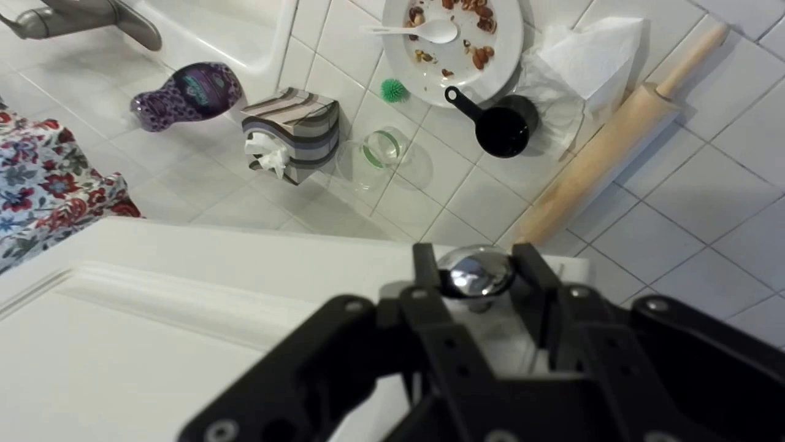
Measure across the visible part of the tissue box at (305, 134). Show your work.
Real size ≈ 14.9 cm
Edges: (271, 97), (329, 160)
Size in the image = √((329 - 271)² + (160 - 97)²) = 86 px
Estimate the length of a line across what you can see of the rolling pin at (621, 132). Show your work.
Real size ≈ 5.6 cm
Edges: (609, 120), (640, 152)
Size in the image = √((640 - 609)² + (152 - 120)²) = 45 px
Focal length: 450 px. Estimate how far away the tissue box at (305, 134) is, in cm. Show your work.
Depth = focal length × real size / size in the image = 450 × 14.9 / 86 = 78.0 cm
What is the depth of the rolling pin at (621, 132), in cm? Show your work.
Depth = focal length × real size / size in the image = 450 × 5.6 / 45 = 56.0 cm
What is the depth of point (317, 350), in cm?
10.1
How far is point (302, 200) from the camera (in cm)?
90.2
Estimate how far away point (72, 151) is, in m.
0.677
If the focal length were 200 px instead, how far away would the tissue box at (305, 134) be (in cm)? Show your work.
Depth = focal length × real size / size in the image = 200 × 14.9 / 86 = 34.7 cm
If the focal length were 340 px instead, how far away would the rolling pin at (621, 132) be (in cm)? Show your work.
Depth = focal length × real size / size in the image = 340 × 5.6 / 45 = 42.3 cm
